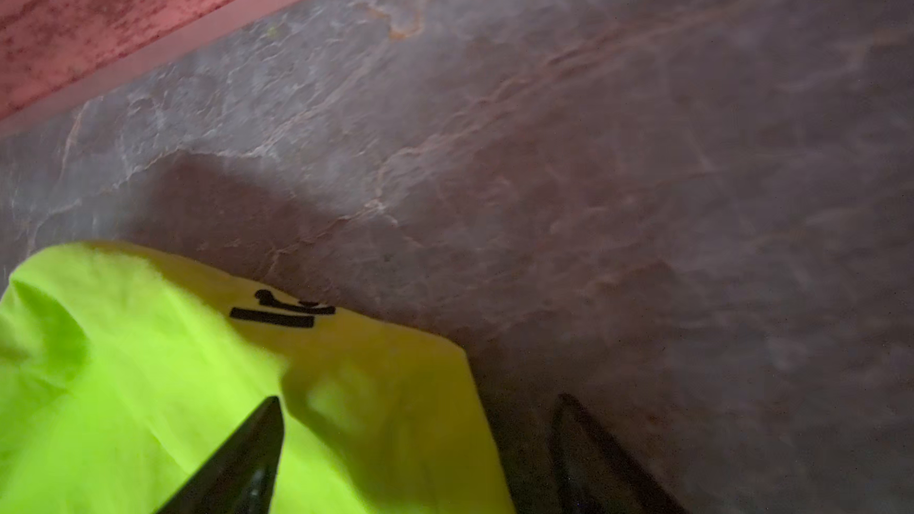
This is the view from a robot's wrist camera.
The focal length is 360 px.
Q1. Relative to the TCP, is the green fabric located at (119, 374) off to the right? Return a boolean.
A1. false

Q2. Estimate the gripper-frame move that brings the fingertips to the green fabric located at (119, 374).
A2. left: 11.3 cm / down: 2.6 cm / forward: 3.7 cm

